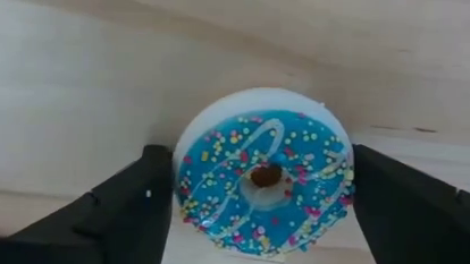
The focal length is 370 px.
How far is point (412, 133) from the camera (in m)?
0.108
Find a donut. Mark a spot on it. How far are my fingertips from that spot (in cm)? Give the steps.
Where the fingertips would meet: at (262, 158), depth ≈ 10.9 cm
Donut: at (263, 151), depth ≈ 9.1 cm
Ahead = object depth - fingertip depth = 9.1 - 10.9 = -1.8 cm
Right of the fingertips ≈ -0.1 cm
Down from the fingertips ≈ -0.5 cm
Straight-line distance = √(ahead² + right² + down²) = √((-1.8)² + (-0.1)² + (-0.5)²) = 1.9 cm
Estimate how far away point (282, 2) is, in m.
0.094
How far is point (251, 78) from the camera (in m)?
0.101
